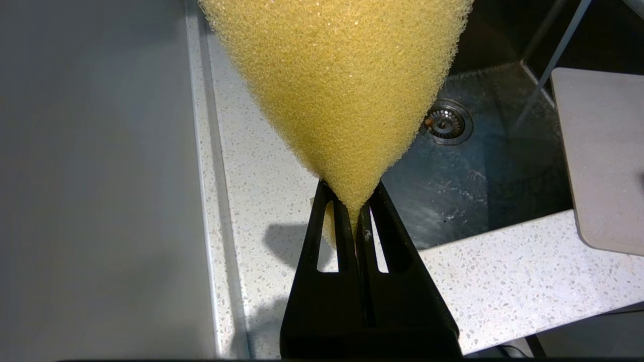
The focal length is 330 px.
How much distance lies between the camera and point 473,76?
0.73 meters

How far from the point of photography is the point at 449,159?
24.83 inches

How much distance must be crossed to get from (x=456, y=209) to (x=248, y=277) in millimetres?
407

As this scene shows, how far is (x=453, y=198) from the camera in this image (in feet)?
1.94

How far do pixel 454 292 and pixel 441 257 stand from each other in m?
0.04

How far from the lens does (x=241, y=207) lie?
35.7 cm

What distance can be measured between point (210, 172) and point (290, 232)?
0.336ft

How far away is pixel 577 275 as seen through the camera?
1.034 feet

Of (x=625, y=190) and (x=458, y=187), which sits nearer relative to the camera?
(x=625, y=190)

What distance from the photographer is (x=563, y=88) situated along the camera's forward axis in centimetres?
42.6

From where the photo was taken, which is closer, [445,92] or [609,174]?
[609,174]

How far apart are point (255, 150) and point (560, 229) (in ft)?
1.12

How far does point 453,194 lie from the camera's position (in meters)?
0.59

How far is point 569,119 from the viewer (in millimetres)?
403

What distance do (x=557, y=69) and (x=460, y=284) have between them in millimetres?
337

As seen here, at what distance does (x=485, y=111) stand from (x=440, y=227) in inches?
11.54

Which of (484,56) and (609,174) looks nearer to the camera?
(609,174)

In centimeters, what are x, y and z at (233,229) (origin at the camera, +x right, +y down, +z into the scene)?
(-9.5, 4.6, 34.6)

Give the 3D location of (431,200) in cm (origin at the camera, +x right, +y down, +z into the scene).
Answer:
(19.5, 2.7, 59.0)

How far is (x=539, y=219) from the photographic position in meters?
0.34

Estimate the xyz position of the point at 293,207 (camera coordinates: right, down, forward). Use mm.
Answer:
(-33, 24, 355)
